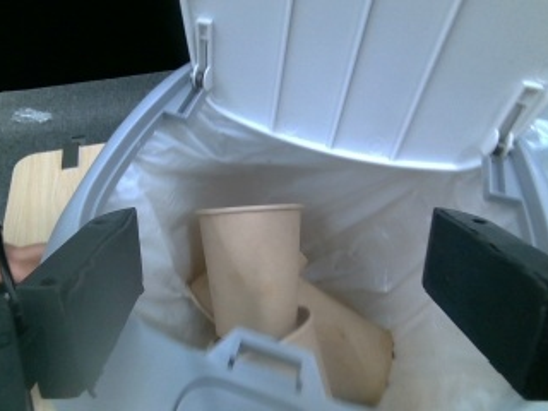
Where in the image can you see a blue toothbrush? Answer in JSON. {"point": null}
Give the pixel coordinates of the white liner bag. Answer in JSON. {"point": [401, 213]}
